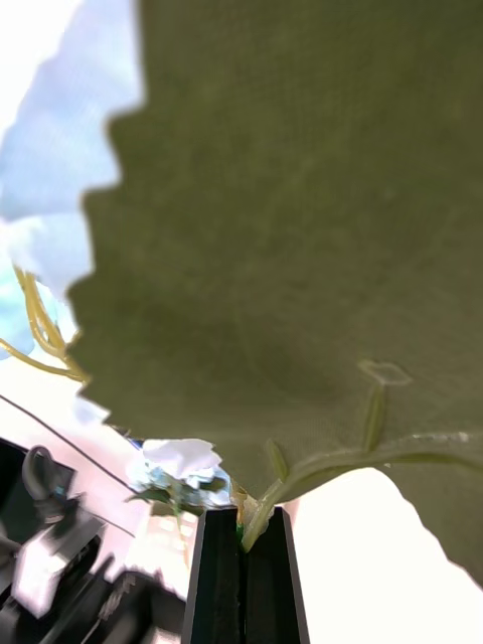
- Find the distance between the spot at (302, 528) and the camera. Tell me briefly.
- From where the picture was taken, the spot at (302, 528) is about 54.7 centimetres away.
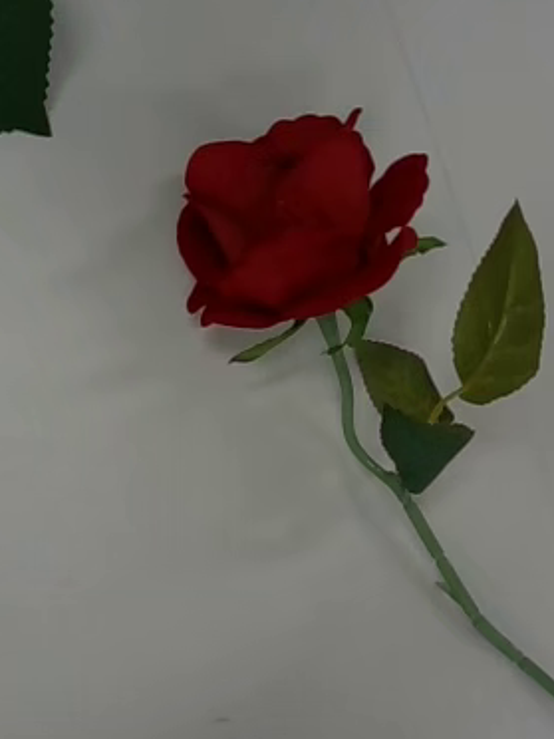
- Find the distance between the spot at (159, 40) and the camera. Tell me briefly.
- From where the picture was taken, the spot at (159, 40) is about 30.8 centimetres away.
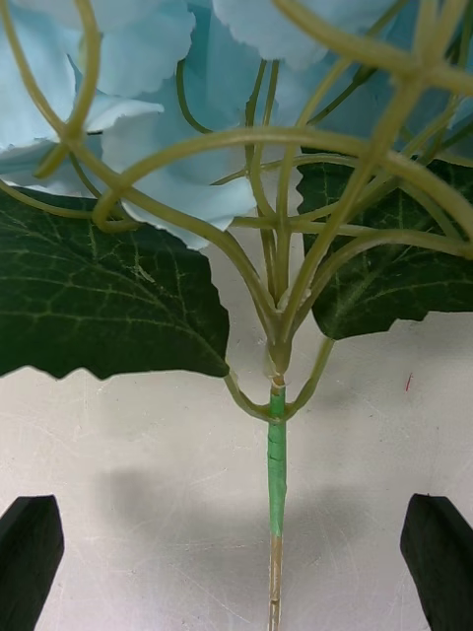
- Find the distance between the spot at (409, 532) and the camera. Tell me briefly.
- From where the picture was taken, the spot at (409, 532) is about 10.0 centimetres away.
